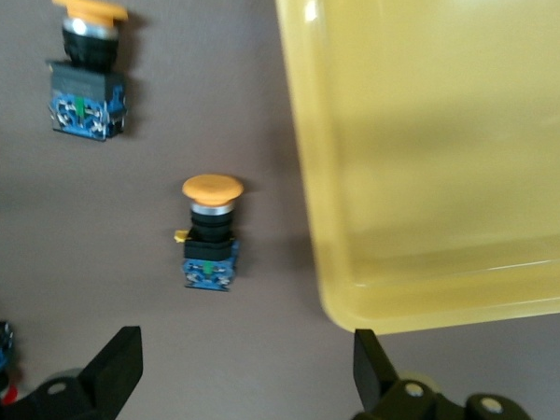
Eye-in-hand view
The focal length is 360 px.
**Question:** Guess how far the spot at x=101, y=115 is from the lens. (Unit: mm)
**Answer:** 214

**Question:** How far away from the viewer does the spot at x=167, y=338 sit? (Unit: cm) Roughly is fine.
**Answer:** 31

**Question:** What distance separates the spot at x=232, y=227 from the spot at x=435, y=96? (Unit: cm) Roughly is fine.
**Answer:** 17

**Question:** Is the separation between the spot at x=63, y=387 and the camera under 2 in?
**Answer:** no

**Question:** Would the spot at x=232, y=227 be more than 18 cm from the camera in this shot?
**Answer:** yes

